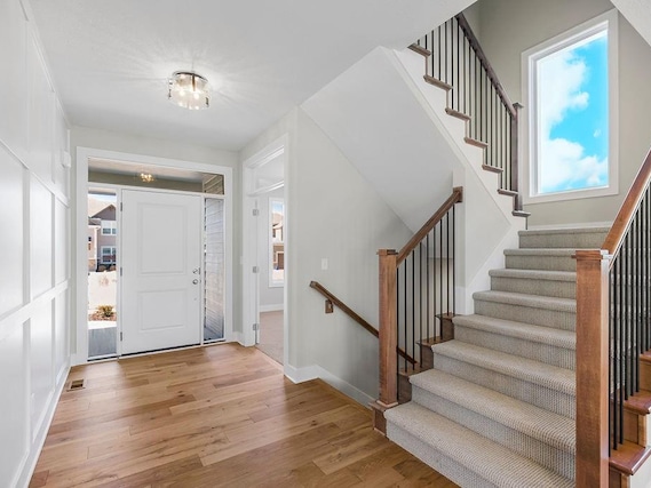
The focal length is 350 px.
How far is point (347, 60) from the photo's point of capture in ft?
8.36

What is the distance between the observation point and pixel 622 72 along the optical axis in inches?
133

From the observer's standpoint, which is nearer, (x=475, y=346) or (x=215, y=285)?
(x=475, y=346)

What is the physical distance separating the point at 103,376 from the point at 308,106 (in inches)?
130

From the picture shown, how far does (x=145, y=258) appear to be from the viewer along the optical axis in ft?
14.0

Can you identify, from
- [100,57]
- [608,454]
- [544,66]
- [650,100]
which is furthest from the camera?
[544,66]

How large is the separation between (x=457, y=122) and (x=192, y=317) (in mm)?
3796

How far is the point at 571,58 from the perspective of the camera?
3.85 metres

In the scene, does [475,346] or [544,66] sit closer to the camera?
[475,346]

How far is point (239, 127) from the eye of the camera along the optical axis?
3.85 m

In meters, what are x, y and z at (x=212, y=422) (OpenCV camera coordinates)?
(-0.83, 1.31, 2.61)

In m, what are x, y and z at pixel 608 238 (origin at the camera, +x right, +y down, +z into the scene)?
(1.31, -0.03, 1.57)

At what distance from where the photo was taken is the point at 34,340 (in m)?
2.20

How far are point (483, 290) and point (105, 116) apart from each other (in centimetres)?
396

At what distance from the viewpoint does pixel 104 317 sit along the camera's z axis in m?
5.58

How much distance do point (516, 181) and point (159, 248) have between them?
160 inches

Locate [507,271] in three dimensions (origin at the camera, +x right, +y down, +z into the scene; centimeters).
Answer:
(157, 24, 297)

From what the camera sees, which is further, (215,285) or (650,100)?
(215,285)

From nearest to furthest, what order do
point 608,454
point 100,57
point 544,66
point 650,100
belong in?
point 608,454 < point 100,57 < point 650,100 < point 544,66

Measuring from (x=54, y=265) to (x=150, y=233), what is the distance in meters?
1.56

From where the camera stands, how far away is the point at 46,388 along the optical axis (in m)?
2.57

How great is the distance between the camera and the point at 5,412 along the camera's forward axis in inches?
65.6

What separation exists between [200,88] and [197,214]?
7.19 ft
